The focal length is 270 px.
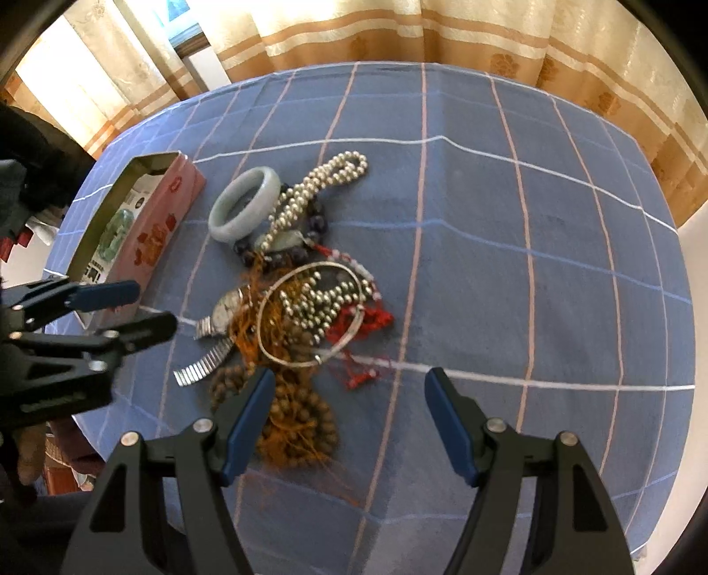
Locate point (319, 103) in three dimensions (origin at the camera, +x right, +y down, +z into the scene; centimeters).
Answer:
(-3.1, -22.6, 24.8)

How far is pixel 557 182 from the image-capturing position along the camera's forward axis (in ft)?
0.56

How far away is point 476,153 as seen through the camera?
19.0 centimetres

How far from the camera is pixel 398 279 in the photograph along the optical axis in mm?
168

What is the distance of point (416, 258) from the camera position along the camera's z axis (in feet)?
0.56

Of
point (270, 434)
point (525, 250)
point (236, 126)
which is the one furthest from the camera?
point (236, 126)

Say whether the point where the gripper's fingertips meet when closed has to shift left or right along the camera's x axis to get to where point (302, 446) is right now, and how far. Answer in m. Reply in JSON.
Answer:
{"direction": "left", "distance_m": 0.027}

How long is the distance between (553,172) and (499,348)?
178mm

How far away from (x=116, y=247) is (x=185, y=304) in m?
0.16

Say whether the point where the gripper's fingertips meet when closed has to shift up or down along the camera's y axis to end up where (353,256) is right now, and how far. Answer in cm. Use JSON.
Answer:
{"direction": "up", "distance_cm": 6.6}

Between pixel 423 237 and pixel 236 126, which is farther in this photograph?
pixel 236 126

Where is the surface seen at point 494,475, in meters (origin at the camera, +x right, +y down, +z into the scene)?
(0.038, 0.045, 0.052)

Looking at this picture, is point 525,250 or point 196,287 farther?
point 196,287

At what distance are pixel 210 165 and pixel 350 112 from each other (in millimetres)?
164

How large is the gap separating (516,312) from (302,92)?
0.34 m

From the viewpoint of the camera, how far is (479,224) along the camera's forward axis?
6.71 inches

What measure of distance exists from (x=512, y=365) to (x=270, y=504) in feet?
0.59

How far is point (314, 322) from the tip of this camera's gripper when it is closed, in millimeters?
48

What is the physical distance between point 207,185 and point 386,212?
7.60 inches

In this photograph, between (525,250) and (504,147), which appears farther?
(504,147)

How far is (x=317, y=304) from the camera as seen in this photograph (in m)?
0.17

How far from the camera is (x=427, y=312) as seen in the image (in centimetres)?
15.8

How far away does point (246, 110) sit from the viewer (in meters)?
0.27

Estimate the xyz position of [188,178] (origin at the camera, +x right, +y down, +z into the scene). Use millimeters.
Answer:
(-159, -124, 218)

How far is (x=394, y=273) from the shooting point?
17.0cm

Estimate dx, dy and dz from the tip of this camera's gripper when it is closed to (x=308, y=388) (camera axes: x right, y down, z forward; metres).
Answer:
(-0.024, 0.014, 0.023)

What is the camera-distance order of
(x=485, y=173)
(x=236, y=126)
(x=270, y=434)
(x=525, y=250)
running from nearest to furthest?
(x=270, y=434), (x=525, y=250), (x=485, y=173), (x=236, y=126)
